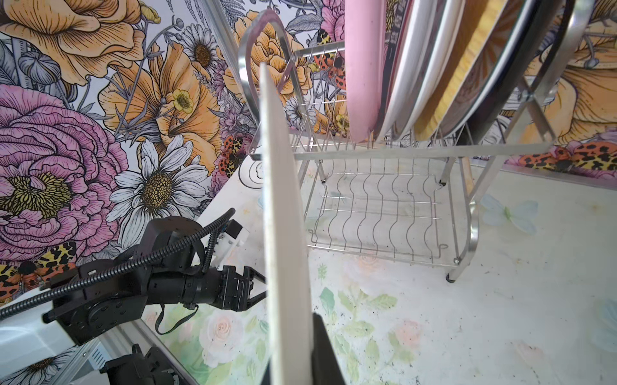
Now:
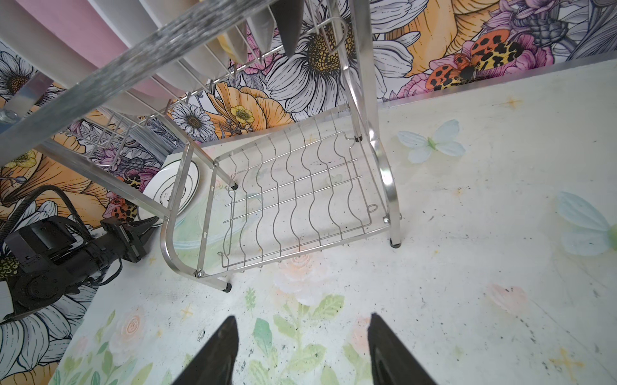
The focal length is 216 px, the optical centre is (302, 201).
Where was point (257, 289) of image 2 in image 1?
[329, 267]
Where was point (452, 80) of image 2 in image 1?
[546, 164]
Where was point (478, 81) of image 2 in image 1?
[571, 175]
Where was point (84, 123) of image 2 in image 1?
[224, 89]
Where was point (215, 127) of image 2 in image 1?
[315, 123]
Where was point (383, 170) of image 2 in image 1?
[473, 228]
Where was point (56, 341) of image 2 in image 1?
hidden
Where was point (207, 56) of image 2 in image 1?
[407, 135]
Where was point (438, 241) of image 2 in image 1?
[486, 291]
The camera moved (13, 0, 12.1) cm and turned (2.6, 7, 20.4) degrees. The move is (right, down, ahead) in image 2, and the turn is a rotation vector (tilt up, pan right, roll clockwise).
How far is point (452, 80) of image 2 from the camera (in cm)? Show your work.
In image 1: (546, 164)
Lens distortion: small, but non-square pixels can throw off triangulation
Depth ~ 45.4 cm
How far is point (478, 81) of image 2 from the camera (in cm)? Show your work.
In image 1: (571, 175)
Lens distortion: small, but non-square pixels can throw off triangulation
Depth ~ 44.5 cm
